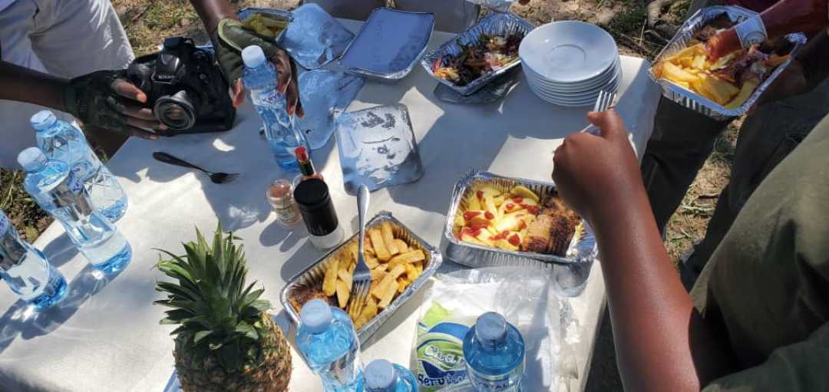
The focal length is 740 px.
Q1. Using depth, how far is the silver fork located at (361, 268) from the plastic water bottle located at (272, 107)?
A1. 32 centimetres

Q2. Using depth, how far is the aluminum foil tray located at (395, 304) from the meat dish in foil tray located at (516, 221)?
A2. 21 centimetres

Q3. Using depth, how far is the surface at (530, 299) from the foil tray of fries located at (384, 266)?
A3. 20 centimetres

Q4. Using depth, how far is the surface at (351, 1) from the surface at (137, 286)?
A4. 76 centimetres

